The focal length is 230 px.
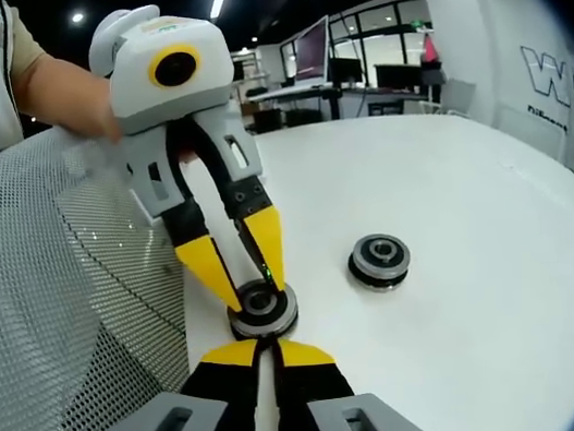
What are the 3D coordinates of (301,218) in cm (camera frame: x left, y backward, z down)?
(-1.4, -22.8, 0.3)

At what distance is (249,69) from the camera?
12.753 feet

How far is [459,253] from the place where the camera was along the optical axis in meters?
0.157

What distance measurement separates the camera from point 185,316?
0.462ft

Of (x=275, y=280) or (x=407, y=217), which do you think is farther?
(x=407, y=217)

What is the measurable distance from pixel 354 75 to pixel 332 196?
100.47 inches

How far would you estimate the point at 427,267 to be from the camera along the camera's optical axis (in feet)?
0.499

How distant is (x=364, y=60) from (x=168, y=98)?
416.3 cm

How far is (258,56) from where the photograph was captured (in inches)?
155.23

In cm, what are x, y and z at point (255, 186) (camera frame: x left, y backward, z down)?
(1.8, -13.3, -1.7)

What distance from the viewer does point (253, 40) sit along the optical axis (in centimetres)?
369.1

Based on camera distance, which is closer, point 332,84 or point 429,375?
point 429,375

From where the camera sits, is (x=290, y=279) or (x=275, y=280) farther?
(x=290, y=279)

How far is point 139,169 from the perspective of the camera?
0.110 metres

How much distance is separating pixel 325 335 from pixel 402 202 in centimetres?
17.4

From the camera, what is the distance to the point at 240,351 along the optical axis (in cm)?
8.6

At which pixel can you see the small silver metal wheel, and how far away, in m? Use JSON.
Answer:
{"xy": [266, 303], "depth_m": 0.124}

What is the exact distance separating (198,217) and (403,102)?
229.5cm
